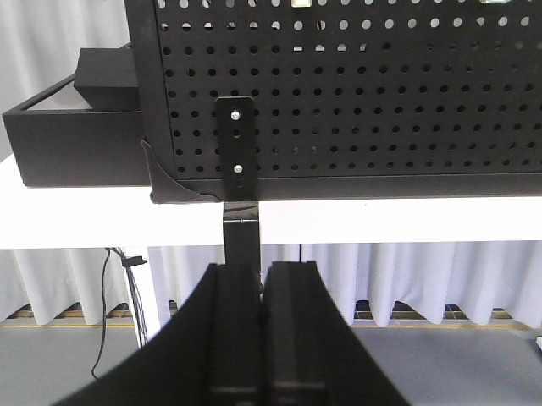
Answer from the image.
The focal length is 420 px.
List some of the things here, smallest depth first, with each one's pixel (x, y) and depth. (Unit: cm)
- black perforated metal panel: [344, 88]; 32.1 cm
- black box: [107, 78]; 36.9 cm
- black box: [56, 139]; 37.7 cm
- white curtain: [41, 41]; 102.8 cm
- white curtain: [478, 277]; 128.5 cm

